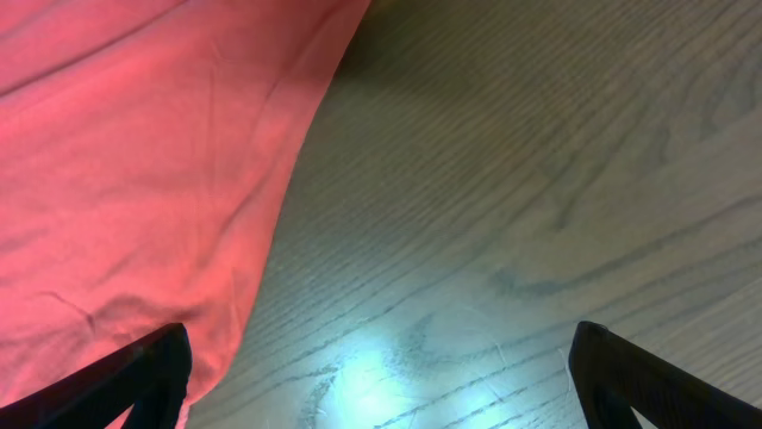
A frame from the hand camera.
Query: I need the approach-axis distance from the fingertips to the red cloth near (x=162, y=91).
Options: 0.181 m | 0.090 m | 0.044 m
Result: 0.181 m
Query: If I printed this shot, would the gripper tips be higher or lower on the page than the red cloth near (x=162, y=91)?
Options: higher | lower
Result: lower
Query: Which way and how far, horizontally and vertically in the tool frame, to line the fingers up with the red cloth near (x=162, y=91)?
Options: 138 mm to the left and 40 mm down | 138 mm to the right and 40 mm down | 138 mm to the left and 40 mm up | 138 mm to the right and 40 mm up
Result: 138 mm to the left and 40 mm up
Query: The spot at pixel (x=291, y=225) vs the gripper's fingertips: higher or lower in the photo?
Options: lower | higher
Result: higher
